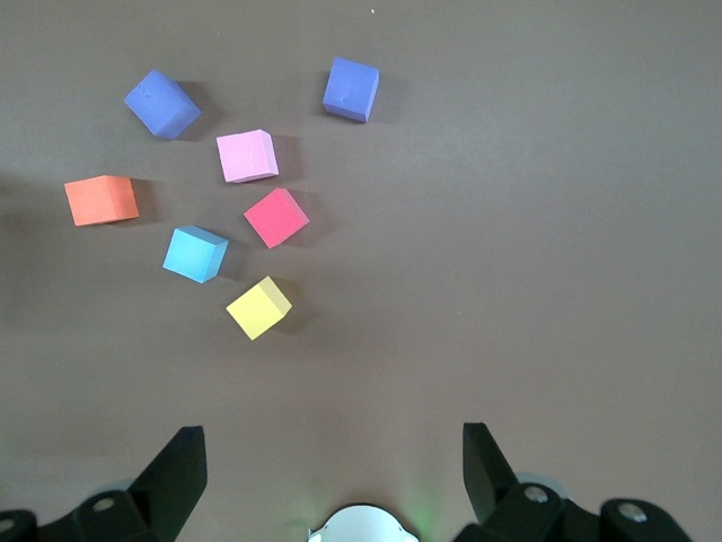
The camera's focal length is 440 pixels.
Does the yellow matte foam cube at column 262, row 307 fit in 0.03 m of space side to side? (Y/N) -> N
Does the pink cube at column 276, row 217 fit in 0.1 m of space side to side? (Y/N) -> Y
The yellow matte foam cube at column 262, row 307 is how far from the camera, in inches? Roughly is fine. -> Around 24 in.
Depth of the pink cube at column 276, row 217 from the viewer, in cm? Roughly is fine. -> The depth is 60 cm.
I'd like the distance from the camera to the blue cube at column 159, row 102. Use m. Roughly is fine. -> 0.58 m from the camera.
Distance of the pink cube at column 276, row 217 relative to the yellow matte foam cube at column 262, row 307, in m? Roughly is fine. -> ~0.13 m
